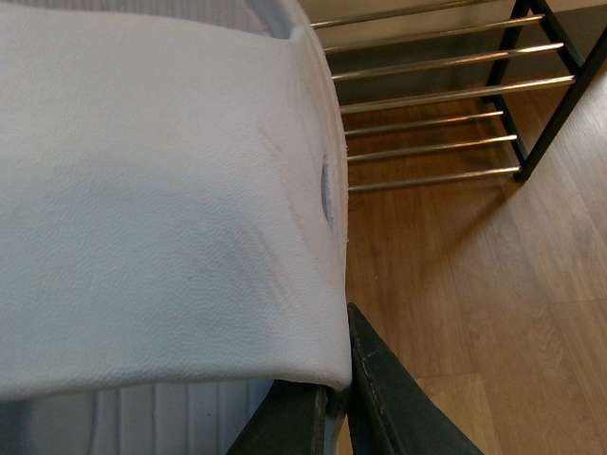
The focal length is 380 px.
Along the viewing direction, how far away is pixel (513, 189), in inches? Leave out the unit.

23.2

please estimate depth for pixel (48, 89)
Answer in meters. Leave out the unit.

0.063

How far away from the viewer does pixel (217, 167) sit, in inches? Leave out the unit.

2.5

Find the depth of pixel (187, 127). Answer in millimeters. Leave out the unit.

65

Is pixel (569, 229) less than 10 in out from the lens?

Nope

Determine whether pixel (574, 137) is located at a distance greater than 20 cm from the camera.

Yep

